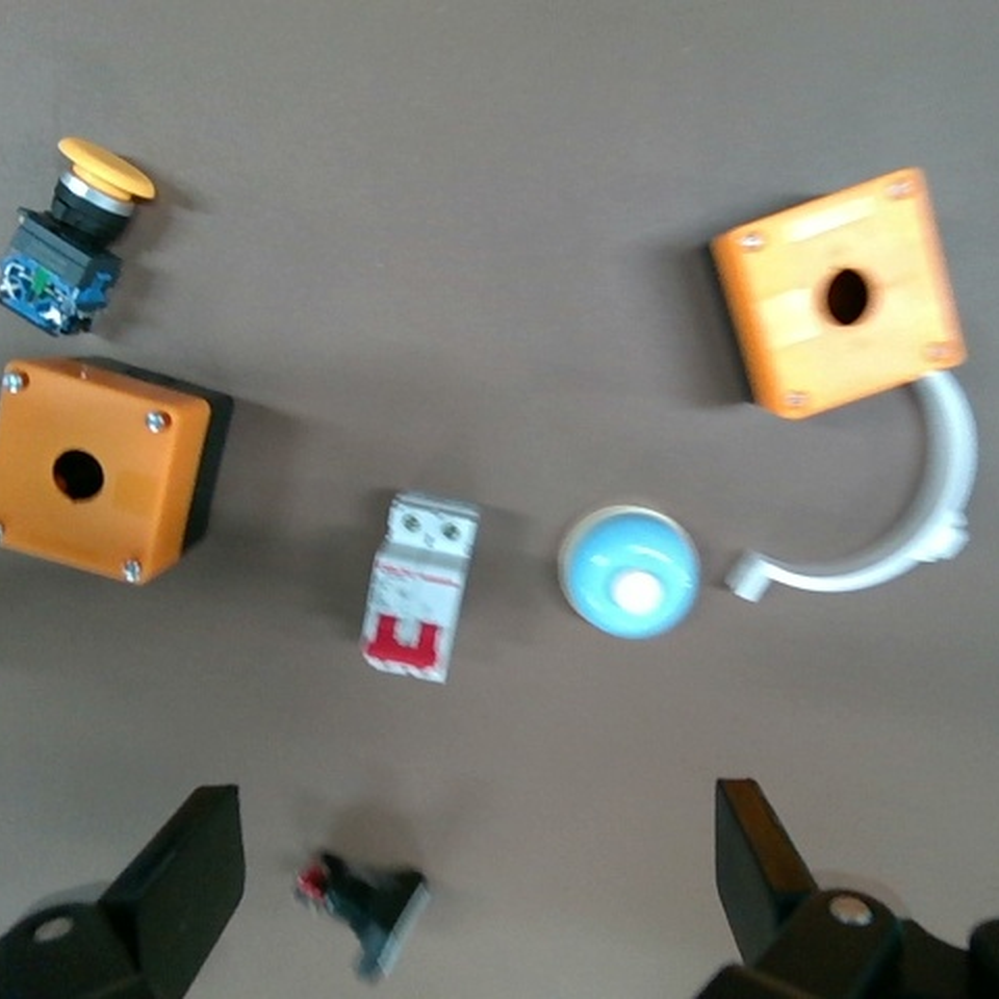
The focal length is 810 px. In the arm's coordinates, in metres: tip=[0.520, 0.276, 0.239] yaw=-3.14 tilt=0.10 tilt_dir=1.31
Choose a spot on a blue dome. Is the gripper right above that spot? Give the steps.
Blue dome: at (625, 560)
Spot straight below the gripper: (517, 523)
Offset right in the image ≈ 0.049 m
Offset up in the image ≈ -0.009 m
Image right, in the arm's axes = (cos(yaw), sin(yaw)) = (cos(-3.14), sin(-3.14)) = (-1.000, -0.002)
Image up, in the arm's axes = (-sin(yaw), cos(yaw)) = (0.002, -1.000)
Move = offset right × image right + offset up × image up = 0.049 × (-1.000, -0.002) + (-0.009) × (0.002, -1.000) = (-0.049, 0.009) m
Goal = tip + move = (0.520, 0.276) + (-0.049, 0.009) = (0.471, 0.285) m
Distance to move = √((-0.049)² + 0.009²) = 0.050 m
Lined up (within 0.02 m)? 0.050 ≥ 0.02, so no
